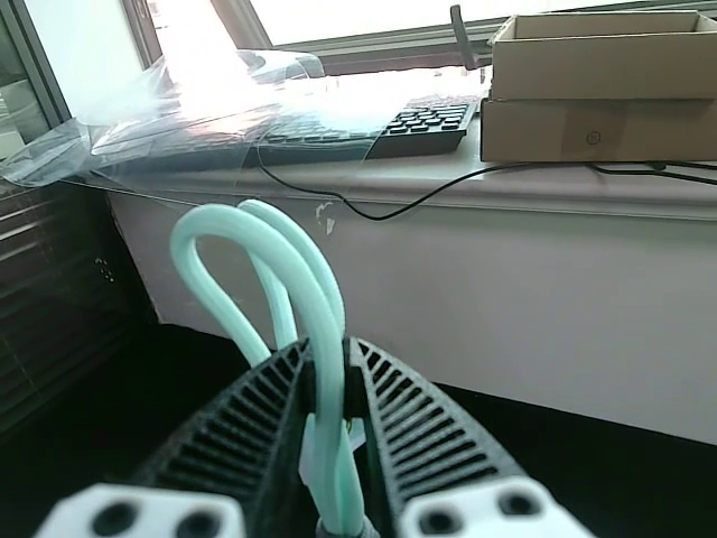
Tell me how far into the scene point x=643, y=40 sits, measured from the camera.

I'd estimate 32.5 centimetres.

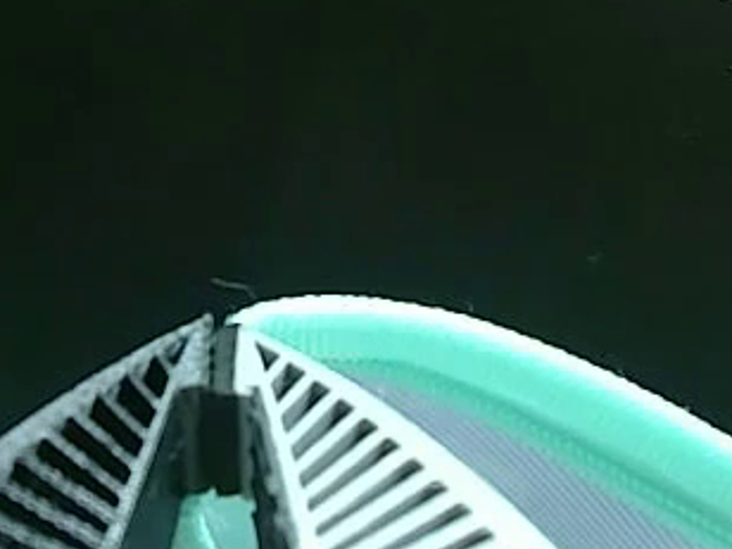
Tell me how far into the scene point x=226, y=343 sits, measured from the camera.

I'd estimate 13.5 centimetres.

